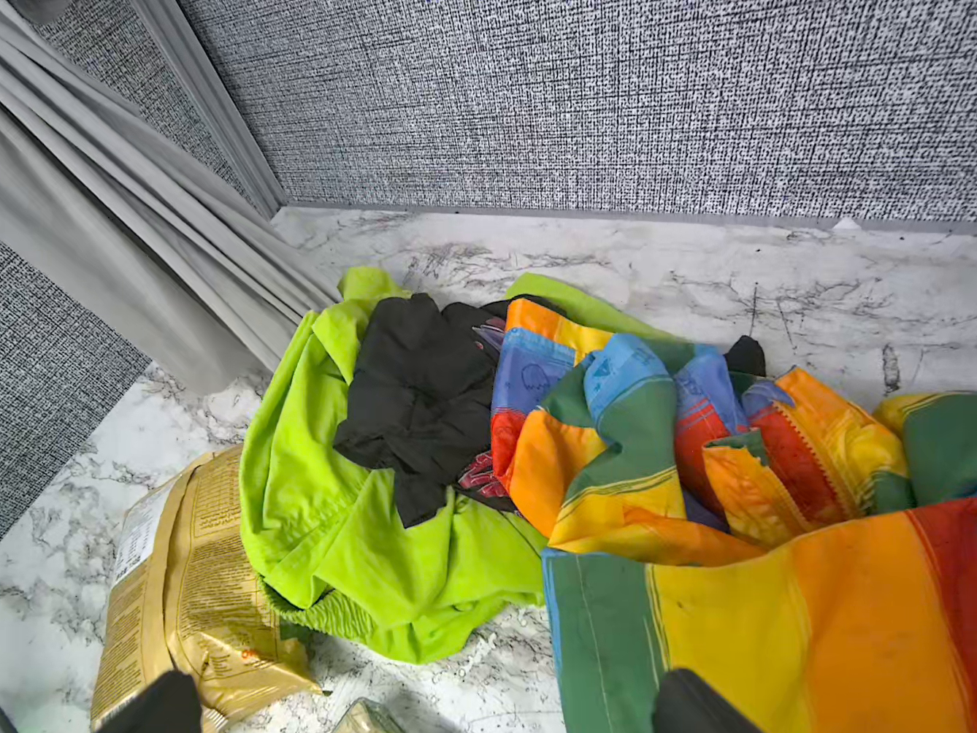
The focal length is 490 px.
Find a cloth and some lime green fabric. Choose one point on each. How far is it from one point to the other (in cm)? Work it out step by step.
Cloth: pixel (875, 615), depth: about 18.8 cm
Lime green fabric: pixel (398, 588), depth: about 32.5 cm
Gap in the image plane: about 19.6 cm
Depth gap = 32.5 - 18.8 = 13.7 cm
Total distance = sqrt(gap in the image plane^2 + depth gap^2) = sqrt(19.6^2 + 13.7^2) = 23.9 cm
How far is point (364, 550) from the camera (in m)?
0.335
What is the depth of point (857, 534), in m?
0.197
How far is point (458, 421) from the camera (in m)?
0.371
